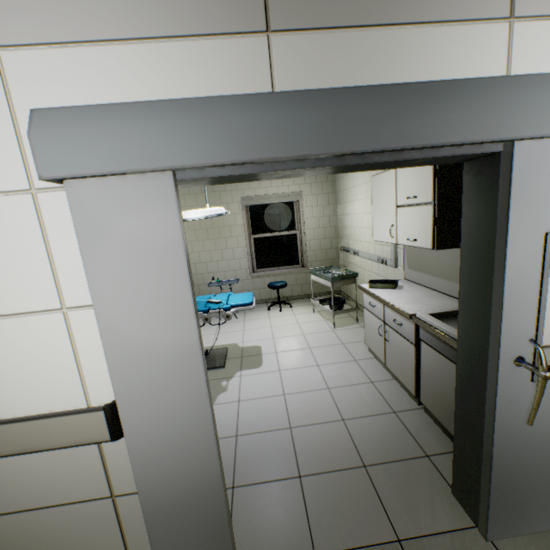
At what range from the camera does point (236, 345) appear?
4.36 m

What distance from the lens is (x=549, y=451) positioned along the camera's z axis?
1.47 m

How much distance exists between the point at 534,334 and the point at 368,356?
247 centimetres

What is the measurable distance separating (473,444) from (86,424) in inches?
80.9

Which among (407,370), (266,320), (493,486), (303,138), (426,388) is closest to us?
(303,138)

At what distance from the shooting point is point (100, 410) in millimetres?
1246

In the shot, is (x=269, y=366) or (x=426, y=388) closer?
(x=426, y=388)

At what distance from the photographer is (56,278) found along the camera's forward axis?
46.1 inches

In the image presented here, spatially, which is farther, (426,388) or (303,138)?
(426,388)

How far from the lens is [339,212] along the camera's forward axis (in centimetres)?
608

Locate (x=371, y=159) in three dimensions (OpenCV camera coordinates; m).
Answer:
(0.41, -0.49, 1.15)

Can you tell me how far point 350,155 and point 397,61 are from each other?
0.45 meters

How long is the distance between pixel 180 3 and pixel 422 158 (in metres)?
1.11

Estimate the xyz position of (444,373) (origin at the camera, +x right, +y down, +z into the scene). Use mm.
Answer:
(1336, 774, 2164)

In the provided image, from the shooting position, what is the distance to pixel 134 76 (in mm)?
1055

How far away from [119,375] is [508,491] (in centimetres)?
211

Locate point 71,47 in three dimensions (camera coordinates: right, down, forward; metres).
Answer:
(-0.75, -0.84, 1.02)

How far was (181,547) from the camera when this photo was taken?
1389 mm

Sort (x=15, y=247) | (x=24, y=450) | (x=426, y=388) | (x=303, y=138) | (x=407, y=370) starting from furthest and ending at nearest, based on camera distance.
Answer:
1. (x=407, y=370)
2. (x=426, y=388)
3. (x=24, y=450)
4. (x=15, y=247)
5. (x=303, y=138)

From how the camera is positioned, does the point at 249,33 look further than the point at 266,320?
No

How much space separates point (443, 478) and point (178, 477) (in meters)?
1.83

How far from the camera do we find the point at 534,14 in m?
1.13

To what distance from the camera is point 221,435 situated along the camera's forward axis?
100 inches
